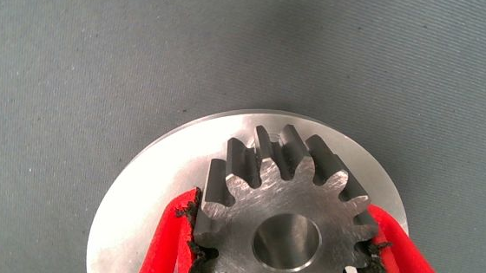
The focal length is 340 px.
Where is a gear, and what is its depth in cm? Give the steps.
Position in the image: (285, 217)
Endpoints: (202, 201), (365, 240)
Span in pixels = sqrt((365 - 202)^2 + (240 - 201)^2) = 168 px
True span ≈ 3.8 cm
Depth = focal length * true span / span in pixels = 340 * 3.8 / 168 = 7.7 cm
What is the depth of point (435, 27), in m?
0.129
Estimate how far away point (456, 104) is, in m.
0.138
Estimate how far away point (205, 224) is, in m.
0.076
